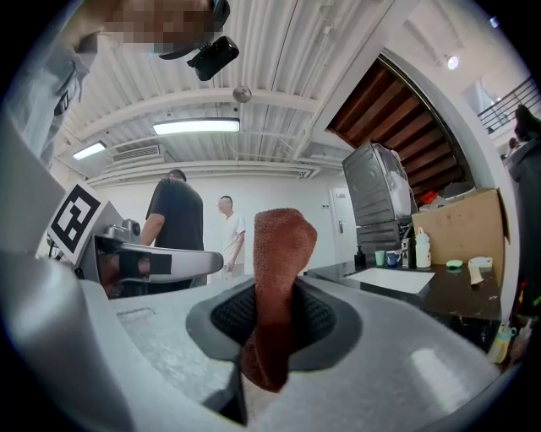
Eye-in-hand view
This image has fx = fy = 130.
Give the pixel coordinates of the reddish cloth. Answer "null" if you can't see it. (279,248)
